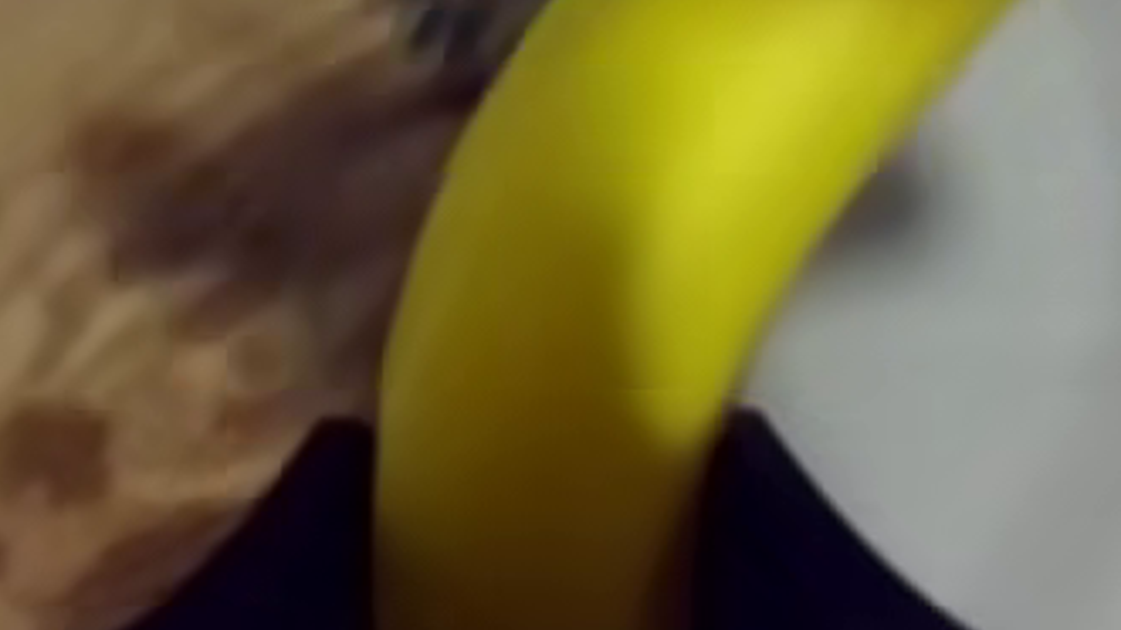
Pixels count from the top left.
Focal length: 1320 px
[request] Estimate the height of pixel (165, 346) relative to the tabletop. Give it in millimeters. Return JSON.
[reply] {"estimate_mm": 0}
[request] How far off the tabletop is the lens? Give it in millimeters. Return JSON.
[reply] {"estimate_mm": 269}
